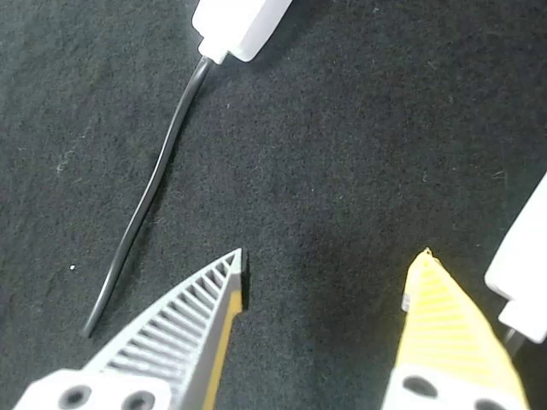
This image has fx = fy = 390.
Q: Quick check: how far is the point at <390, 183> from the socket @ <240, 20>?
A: 3.6 inches
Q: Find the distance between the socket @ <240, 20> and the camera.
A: 6.4 inches
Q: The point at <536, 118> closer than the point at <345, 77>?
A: yes
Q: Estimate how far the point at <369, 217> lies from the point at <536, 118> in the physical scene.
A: 2.7 inches
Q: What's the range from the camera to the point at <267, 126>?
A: 6.7 inches
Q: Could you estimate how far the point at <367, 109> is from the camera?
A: 6.2 inches
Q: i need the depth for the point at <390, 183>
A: 5.9 inches
